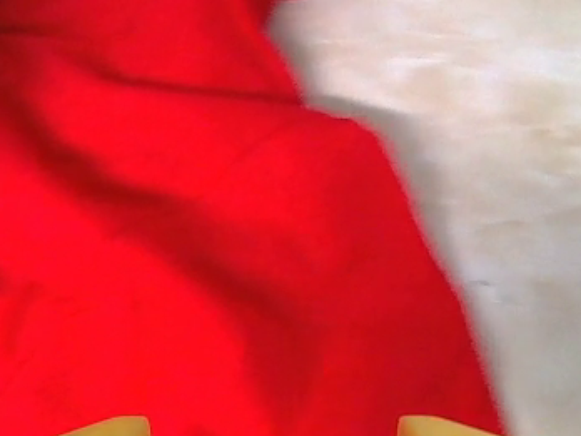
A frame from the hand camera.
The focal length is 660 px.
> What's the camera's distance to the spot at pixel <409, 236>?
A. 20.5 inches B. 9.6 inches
B. 9.6 inches
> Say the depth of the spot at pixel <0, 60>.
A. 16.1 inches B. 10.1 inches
B. 10.1 inches
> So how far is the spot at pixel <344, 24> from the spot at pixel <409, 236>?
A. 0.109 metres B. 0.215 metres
A. 0.109 metres
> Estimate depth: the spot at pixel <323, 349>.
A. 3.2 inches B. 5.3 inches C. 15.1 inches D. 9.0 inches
D. 9.0 inches
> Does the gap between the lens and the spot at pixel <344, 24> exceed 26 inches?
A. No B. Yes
A. No
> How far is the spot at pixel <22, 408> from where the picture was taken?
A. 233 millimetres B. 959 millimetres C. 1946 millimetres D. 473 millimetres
A. 233 millimetres
